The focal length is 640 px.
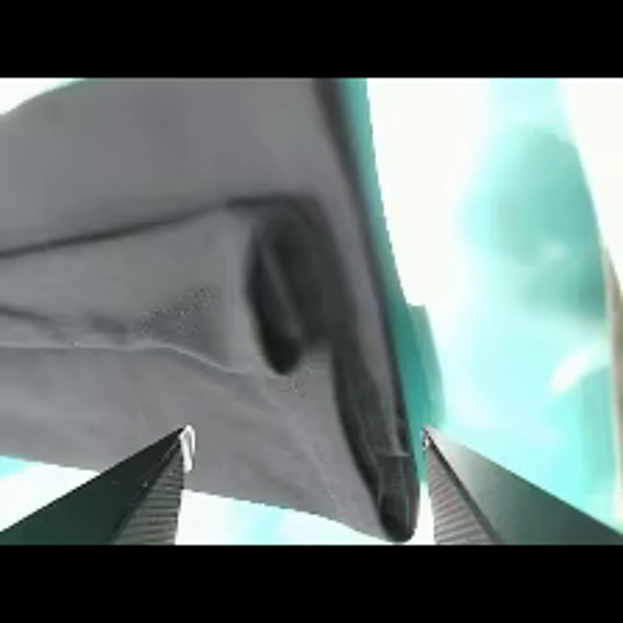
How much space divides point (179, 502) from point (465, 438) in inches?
4.05

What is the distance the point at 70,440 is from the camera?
33.6cm

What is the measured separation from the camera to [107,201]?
23.2 centimetres

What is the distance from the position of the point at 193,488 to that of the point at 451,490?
0.623 feet

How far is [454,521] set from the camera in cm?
13.9

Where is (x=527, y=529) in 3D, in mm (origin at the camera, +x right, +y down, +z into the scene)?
(43, 31, 107)

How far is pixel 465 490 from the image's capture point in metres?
0.129

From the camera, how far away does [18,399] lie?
333mm

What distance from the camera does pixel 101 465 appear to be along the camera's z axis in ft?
1.107

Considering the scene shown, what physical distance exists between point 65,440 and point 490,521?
268mm

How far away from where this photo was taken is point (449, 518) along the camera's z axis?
5.64 inches

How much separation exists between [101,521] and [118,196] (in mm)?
144

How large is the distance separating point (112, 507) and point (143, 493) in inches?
0.49

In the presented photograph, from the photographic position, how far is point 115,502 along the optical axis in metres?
0.122

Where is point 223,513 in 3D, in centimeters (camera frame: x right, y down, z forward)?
(-2.2, 8.1, 30.7)

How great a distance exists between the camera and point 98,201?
0.233 meters

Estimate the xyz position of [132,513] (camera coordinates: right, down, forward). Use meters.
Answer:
(-0.027, 0.033, 0.126)
